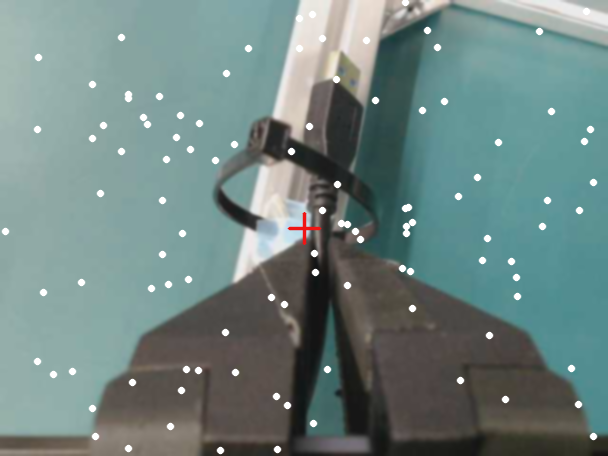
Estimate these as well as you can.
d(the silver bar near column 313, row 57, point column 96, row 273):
105 millimeters.
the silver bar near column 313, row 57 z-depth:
218 millimeters.
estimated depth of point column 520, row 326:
217 millimeters.
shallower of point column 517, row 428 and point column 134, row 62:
Point column 517, row 428.
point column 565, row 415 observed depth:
67 millimeters.
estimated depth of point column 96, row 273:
203 millimeters.
